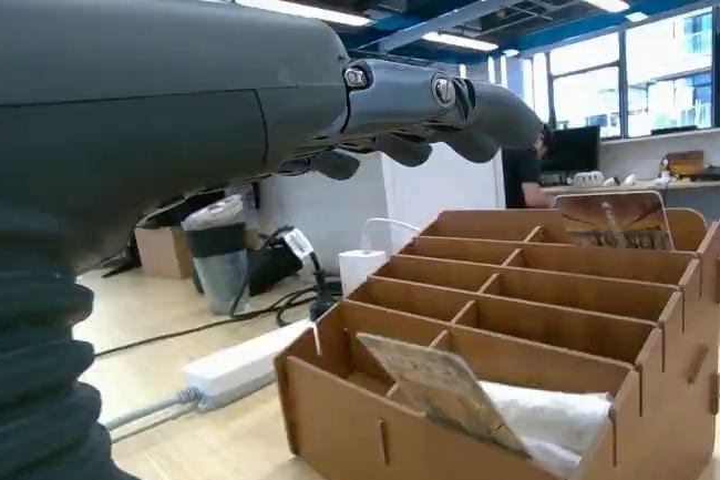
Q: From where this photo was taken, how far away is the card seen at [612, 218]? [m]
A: Around 0.231 m.
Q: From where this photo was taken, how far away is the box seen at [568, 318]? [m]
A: Around 0.216 m.
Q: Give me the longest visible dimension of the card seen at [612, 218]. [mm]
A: Around 49 mm.
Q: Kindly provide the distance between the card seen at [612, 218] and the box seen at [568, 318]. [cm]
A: Around 5.6 cm.
